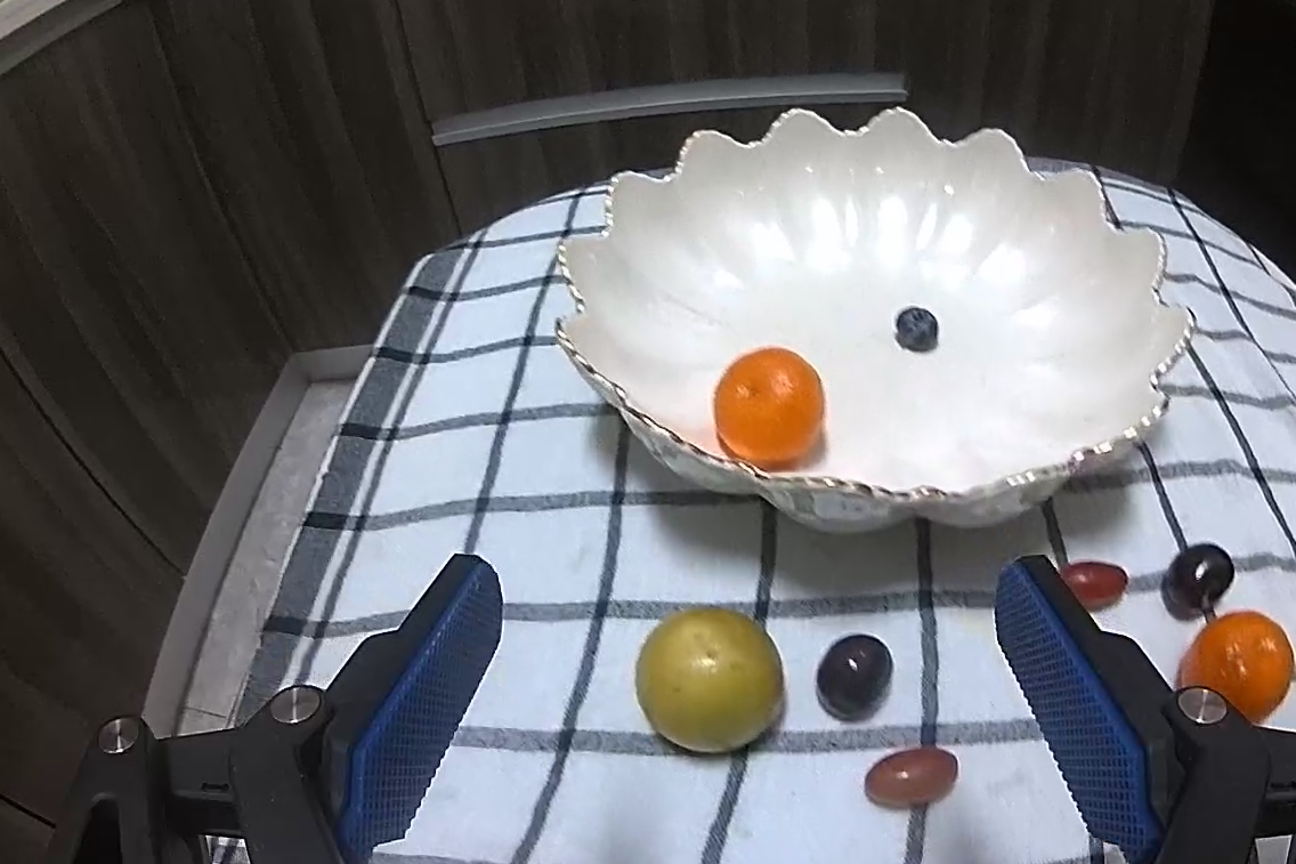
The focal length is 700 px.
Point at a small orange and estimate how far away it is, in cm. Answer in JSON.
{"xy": [766, 402], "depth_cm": 27.0}
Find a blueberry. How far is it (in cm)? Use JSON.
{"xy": [917, 330], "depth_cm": 32.9}
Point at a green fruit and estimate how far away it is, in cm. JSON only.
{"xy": [709, 670], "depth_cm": 19.2}
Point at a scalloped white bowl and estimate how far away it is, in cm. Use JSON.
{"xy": [798, 236], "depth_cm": 40.0}
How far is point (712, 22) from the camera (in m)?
0.71
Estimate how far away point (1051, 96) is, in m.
0.78
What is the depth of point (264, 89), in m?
0.69
